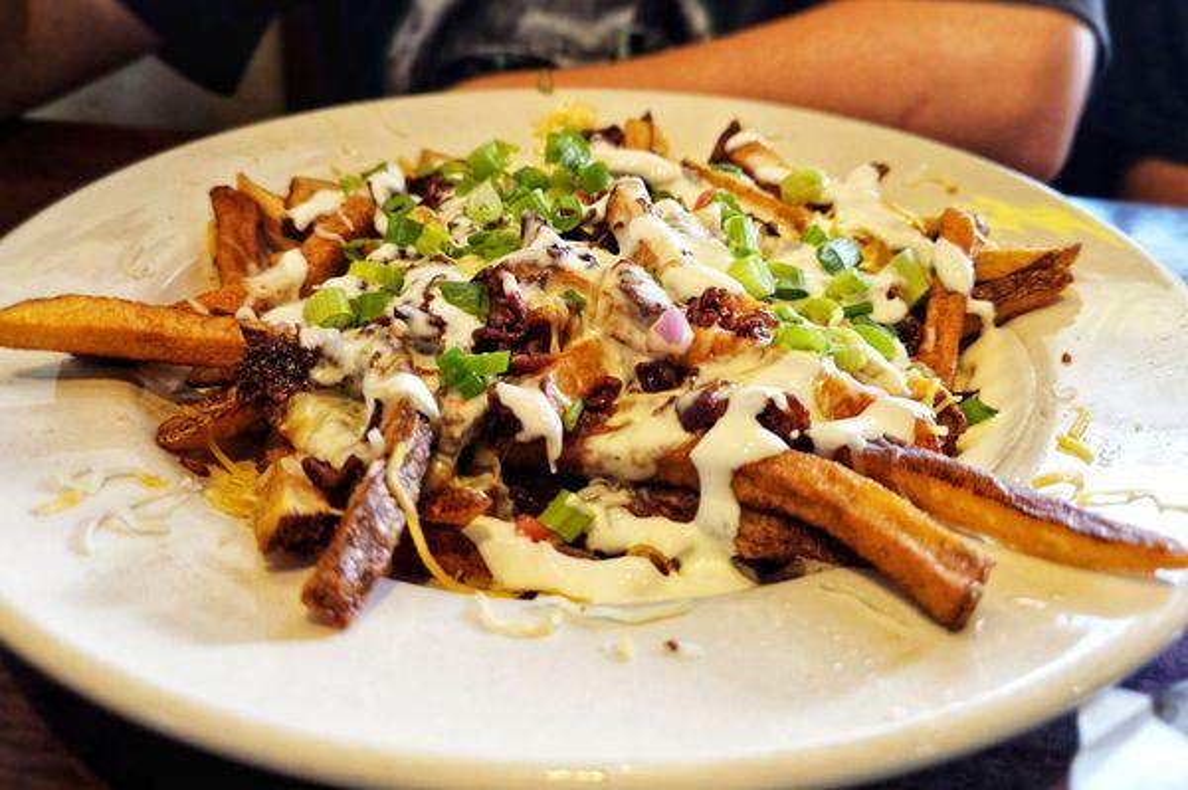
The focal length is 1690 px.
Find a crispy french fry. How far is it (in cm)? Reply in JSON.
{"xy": [371, 521], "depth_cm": 37.6}
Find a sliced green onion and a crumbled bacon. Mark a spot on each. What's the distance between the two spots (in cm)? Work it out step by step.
Sliced green onion: at (472, 371), depth ≈ 42.4 cm
Crumbled bacon: at (731, 315), depth ≈ 44.8 cm
Difference in the image plane ≈ 6.9 cm
Depth difference = 44.8 - 42.4 = 2.4 cm
Total distance = √(difference in the image plane² + depth difference²) = √(6.9² + 2.4²) = 7.3 cm
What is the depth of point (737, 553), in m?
0.40
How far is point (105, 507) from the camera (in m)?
0.40
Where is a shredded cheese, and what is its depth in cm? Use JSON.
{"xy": [519, 626], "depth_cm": 36.7}
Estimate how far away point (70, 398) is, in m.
0.44
